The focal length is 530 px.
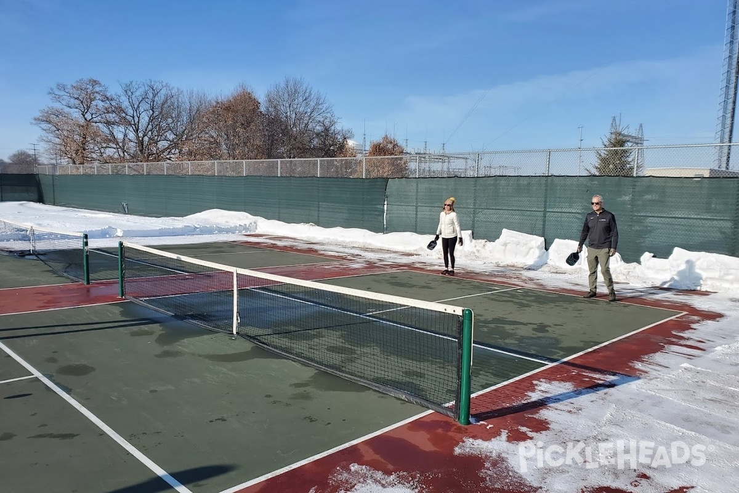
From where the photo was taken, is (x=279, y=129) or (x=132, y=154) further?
(x=132, y=154)

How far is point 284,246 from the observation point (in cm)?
1920

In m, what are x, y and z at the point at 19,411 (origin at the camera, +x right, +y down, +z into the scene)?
(-3.08, 1.45, 4.63)

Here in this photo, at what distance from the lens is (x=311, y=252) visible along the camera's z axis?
57.1ft

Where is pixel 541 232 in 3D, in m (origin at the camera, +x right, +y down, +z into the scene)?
(5.14, -0.41, 15.71)

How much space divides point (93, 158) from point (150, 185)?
25.0 metres

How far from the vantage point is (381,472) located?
12.3 ft

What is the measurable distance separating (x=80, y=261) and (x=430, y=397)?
39.5 feet

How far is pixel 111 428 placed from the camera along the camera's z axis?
4359 mm

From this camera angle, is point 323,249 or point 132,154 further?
point 132,154

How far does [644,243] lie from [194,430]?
41.7 ft

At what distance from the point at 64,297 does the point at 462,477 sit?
838cm

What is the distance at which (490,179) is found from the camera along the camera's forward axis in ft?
55.6

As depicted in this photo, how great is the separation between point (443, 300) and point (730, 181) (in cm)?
788

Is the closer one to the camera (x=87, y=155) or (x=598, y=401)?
(x=598, y=401)

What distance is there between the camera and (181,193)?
28.9 metres

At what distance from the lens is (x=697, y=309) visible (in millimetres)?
9641

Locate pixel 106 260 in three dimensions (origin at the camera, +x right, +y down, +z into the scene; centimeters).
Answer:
(-716, 38, 1431)

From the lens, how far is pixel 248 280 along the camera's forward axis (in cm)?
1183

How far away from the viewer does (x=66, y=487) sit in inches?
137

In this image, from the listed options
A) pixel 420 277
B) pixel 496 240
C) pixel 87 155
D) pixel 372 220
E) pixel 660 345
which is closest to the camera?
pixel 660 345

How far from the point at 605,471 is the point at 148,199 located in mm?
31226

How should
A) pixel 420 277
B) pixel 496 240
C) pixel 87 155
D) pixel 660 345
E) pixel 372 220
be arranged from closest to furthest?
pixel 660 345 < pixel 420 277 < pixel 496 240 < pixel 372 220 < pixel 87 155
